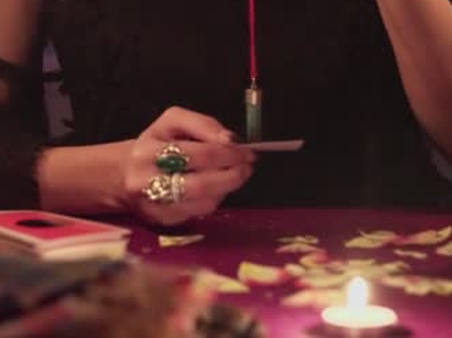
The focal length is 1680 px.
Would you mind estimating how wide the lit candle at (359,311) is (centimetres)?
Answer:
roughly 4.2 centimetres
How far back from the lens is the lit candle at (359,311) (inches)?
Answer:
roughly 38.0 inches
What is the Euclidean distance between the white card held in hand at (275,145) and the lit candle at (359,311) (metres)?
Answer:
roughly 0.206 metres
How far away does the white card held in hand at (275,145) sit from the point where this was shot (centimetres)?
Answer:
roughly 114.5 centimetres
